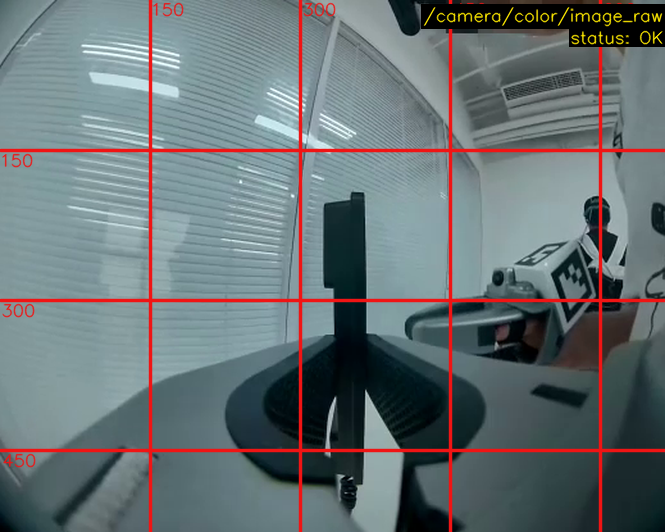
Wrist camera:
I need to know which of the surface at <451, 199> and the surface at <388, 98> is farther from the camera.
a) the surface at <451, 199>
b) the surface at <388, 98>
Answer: a)
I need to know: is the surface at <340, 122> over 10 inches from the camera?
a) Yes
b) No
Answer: a)
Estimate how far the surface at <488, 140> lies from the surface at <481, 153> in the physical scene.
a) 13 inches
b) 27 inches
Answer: a)
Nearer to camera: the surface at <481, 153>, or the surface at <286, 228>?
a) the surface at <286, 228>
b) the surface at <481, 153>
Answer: a)
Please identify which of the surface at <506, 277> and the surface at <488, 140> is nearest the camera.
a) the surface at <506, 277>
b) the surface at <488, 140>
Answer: a)
